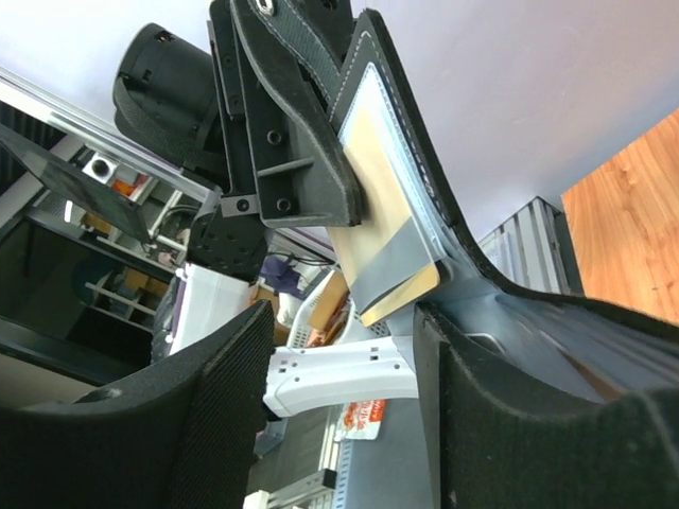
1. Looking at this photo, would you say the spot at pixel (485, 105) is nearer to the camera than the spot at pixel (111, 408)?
no
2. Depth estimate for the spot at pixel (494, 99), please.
0.572 metres
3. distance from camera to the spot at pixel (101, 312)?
4.415 metres
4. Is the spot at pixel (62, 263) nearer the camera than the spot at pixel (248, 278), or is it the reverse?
the spot at pixel (248, 278)
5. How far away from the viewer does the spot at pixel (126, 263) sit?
4.317 metres
